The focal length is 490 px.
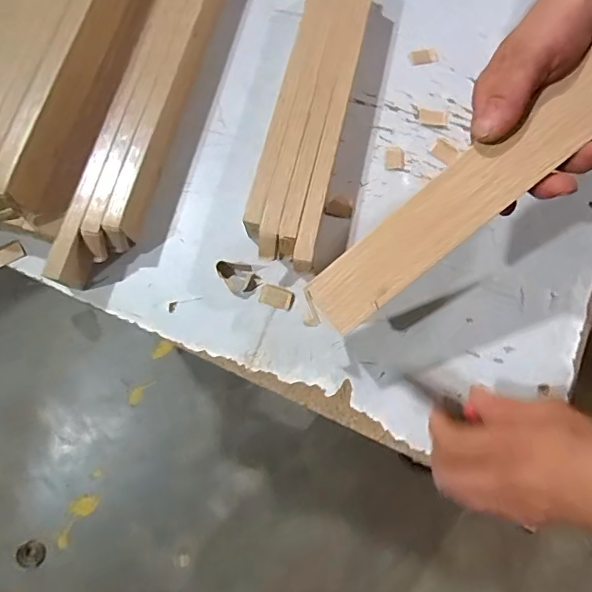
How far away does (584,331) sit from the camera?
0.431m

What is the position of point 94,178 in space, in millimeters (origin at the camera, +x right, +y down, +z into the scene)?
(-169, -101, 411)

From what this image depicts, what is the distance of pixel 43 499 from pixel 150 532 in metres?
0.272

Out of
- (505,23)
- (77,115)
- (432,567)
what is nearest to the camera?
(77,115)

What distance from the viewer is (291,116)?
41.5 cm

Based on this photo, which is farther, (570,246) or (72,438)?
(72,438)

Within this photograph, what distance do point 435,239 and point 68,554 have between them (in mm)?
1239

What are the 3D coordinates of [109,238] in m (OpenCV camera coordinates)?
(-0.157, -0.051, 0.416)

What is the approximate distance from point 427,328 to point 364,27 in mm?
288

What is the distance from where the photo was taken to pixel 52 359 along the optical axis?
125.1cm

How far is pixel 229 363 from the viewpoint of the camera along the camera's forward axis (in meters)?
0.430

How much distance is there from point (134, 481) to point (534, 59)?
124.6cm

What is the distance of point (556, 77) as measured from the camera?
29.0 cm

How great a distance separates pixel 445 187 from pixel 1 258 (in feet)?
1.274

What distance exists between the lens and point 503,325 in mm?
431

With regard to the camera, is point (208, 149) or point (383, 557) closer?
point (208, 149)

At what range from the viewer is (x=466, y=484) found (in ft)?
1.151

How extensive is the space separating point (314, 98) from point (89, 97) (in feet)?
0.664

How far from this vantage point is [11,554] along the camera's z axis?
1207 mm

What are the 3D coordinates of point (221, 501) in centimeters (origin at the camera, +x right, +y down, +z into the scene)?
(-16.9, 46.8, 120.4)

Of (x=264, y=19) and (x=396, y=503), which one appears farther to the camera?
(x=396, y=503)

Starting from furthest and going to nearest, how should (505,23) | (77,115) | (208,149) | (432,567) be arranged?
(432,567), (505,23), (208,149), (77,115)

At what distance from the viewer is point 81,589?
1182 millimetres
